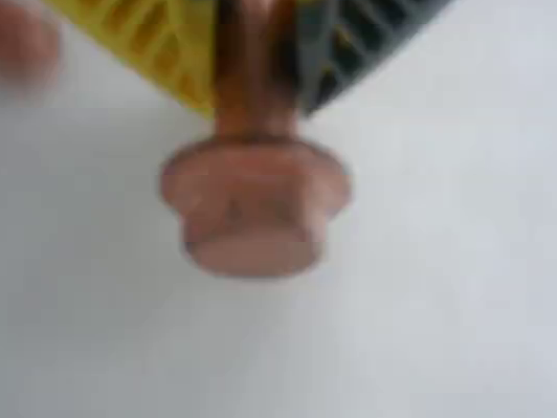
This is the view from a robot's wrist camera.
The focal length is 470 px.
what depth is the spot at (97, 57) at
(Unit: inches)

5.0 in

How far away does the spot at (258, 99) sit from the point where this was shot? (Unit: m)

0.085 m

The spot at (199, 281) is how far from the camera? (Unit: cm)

15.5 cm

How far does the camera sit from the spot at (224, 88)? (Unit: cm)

8.7 cm

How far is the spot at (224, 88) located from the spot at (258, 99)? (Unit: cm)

0.7 cm

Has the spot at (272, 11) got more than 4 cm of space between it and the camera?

yes

